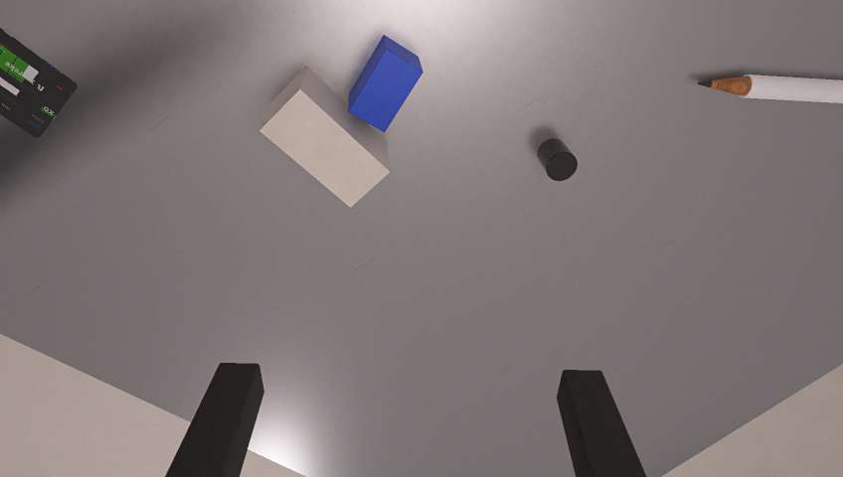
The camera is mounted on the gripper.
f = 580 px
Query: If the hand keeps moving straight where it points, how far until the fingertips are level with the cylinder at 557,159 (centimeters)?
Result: 28.8 centimeters.
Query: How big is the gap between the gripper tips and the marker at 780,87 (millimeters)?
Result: 414 millimeters.
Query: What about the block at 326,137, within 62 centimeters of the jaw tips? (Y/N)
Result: Y.
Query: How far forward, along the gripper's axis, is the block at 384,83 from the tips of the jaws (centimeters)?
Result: 26.7 centimeters.
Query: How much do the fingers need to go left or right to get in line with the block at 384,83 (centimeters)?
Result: 2.2 centimeters to the left.
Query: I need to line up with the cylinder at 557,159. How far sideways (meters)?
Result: 0.101 meters to the right.
